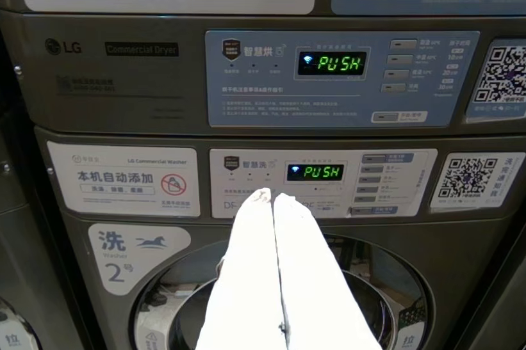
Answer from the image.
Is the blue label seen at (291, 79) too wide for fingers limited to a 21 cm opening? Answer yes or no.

no

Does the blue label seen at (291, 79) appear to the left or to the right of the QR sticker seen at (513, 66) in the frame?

left

